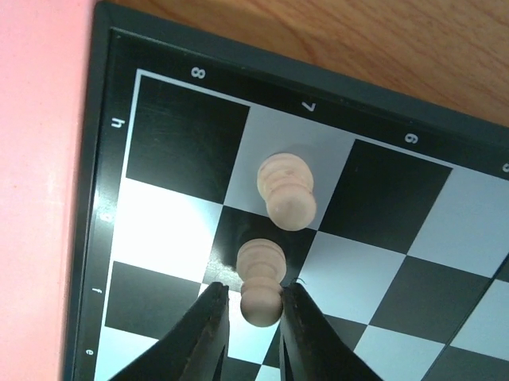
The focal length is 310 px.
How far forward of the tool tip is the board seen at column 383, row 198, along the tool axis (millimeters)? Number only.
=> 15
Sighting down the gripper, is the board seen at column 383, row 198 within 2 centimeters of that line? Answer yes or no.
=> No.
